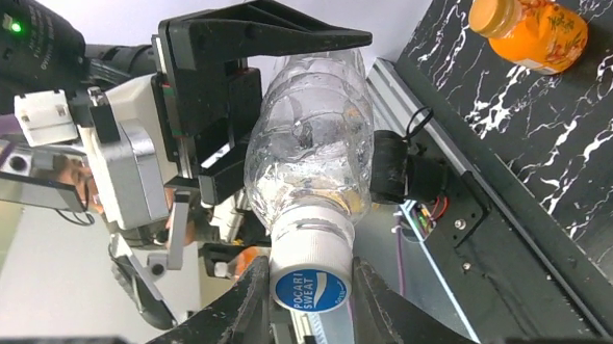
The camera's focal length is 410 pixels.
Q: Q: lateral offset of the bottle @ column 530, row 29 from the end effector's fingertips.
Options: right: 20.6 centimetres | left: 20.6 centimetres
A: right: 20.6 centimetres
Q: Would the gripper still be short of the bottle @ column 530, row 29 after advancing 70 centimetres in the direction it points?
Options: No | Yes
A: No
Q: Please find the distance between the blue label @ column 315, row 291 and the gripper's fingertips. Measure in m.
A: 0.016 metres
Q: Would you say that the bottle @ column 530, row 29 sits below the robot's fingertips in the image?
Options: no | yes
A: no
